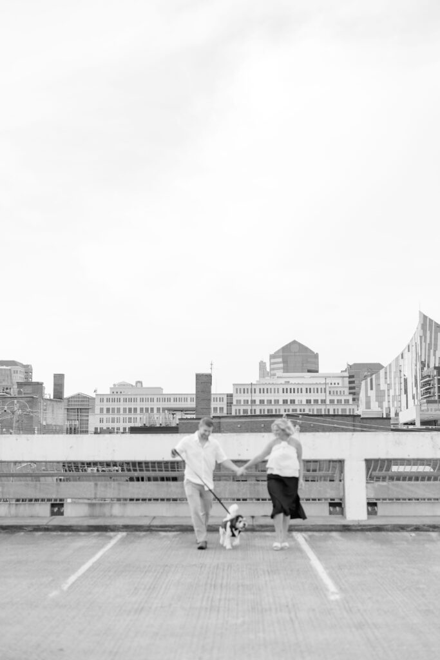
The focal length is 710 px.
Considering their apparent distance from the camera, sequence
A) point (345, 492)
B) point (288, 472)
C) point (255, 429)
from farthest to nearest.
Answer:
point (255, 429) > point (345, 492) > point (288, 472)

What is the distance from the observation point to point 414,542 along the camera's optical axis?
8.73 metres

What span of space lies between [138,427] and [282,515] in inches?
2836

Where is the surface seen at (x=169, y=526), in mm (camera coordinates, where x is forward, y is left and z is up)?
(9430, 677, -2609)

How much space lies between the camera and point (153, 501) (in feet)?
34.1

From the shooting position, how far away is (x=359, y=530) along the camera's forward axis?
9.44 m

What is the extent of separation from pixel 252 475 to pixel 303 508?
0.88m

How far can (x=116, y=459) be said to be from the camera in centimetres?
1003

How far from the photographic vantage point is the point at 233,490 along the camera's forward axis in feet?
33.9

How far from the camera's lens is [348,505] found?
982 cm

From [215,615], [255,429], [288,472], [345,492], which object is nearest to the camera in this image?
[215,615]

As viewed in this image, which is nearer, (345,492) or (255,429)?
(345,492)

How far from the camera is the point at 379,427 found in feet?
211

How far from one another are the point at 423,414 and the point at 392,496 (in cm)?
6906

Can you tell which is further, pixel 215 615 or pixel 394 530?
pixel 394 530

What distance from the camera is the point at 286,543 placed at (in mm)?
8359

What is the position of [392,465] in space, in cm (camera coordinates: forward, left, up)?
(1079, -262, -205)

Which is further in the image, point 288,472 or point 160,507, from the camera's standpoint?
point 160,507

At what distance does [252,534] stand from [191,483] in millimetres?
1452

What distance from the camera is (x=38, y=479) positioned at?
11.0 m

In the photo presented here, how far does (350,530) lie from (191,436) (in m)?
2.58

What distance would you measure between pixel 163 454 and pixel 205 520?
5.67 feet

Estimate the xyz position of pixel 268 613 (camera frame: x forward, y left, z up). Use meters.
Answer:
(5.80, -0.40, -2.32)
